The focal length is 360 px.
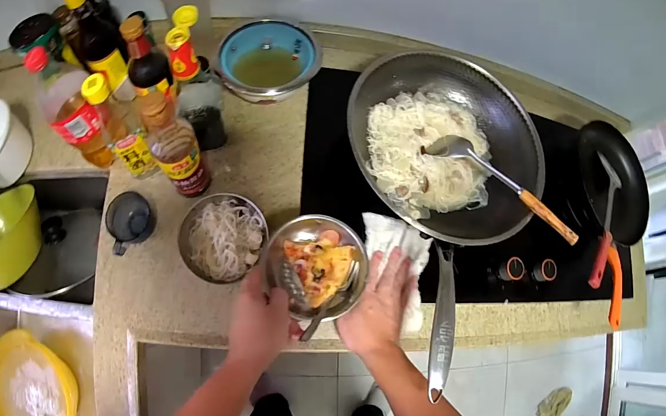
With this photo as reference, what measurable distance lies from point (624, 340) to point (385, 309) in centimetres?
203.4

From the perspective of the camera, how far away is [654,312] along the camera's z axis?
1606 mm

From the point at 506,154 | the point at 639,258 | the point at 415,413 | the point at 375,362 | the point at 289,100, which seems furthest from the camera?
the point at 639,258

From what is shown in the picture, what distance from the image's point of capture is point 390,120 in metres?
0.57

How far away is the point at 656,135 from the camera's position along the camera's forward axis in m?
1.30

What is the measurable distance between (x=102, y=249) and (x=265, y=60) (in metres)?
0.43

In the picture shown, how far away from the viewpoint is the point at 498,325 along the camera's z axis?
1.925ft

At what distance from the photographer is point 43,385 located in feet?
1.65

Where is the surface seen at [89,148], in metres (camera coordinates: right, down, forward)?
(-0.399, -0.112, 0.491)

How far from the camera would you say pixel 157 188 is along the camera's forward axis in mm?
566

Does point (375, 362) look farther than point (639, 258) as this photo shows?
No

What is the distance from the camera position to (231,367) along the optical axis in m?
0.34

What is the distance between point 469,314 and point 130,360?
0.59 meters

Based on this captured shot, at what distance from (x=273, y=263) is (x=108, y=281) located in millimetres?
292

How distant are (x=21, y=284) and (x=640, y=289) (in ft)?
4.84

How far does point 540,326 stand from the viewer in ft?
1.98

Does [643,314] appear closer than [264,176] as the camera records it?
No

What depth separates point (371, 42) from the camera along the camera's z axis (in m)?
0.70

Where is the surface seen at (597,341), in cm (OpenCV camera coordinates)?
(145.7, 67.8, 147.5)

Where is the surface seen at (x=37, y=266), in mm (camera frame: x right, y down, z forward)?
(-665, 102, 597)

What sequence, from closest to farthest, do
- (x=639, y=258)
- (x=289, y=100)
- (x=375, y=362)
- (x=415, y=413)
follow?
(x=415, y=413), (x=375, y=362), (x=289, y=100), (x=639, y=258)

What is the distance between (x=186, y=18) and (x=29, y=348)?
71.9cm

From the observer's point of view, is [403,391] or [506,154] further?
[506,154]
